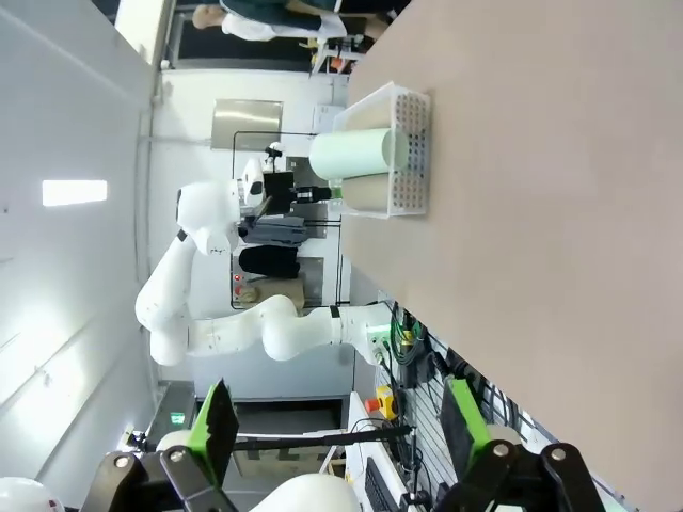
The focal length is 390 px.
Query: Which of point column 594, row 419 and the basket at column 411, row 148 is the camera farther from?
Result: the basket at column 411, row 148
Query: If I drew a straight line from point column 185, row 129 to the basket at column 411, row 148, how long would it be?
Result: 3.70 meters
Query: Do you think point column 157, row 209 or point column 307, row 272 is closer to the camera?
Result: point column 157, row 209
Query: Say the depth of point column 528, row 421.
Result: 0.53 meters
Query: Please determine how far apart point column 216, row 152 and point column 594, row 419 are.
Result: 4.01 meters
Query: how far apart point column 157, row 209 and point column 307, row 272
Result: 1.76 meters
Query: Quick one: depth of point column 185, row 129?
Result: 3.58 meters
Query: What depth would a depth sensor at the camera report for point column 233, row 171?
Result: 3.80 meters
